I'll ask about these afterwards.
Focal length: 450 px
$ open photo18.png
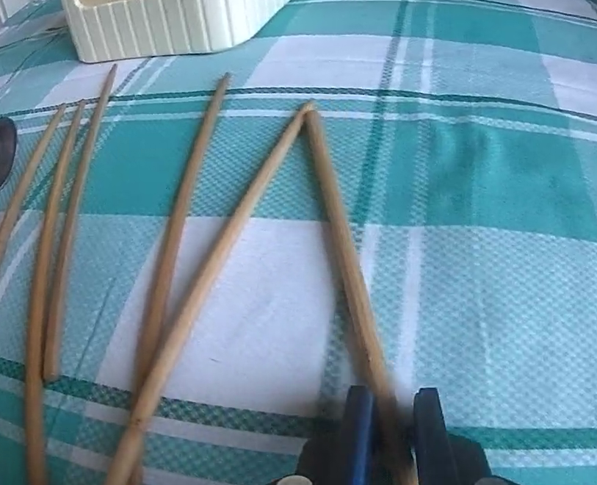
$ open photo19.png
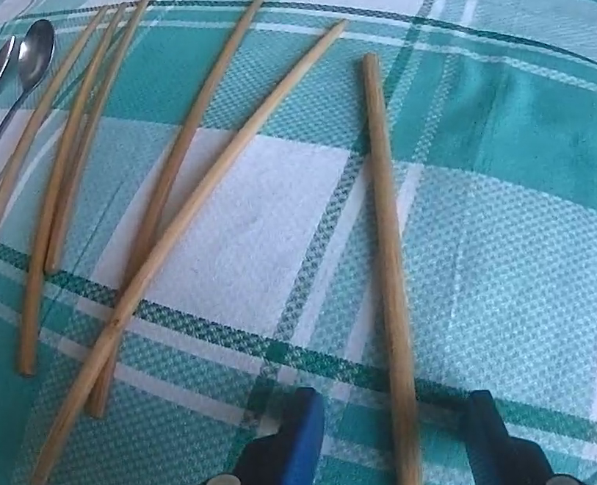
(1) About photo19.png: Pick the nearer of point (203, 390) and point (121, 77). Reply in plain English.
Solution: Looks like point (203, 390).
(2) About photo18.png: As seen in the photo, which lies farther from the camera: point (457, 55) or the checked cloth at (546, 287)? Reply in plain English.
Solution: Point (457, 55) sits farther back.
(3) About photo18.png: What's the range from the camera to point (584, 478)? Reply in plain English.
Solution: Approximately 0.096 m.
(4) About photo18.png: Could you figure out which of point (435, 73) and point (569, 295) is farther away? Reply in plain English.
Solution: Point (435, 73) is deeper.
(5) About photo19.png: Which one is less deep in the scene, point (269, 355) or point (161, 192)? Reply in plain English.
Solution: Point (269, 355), I think.
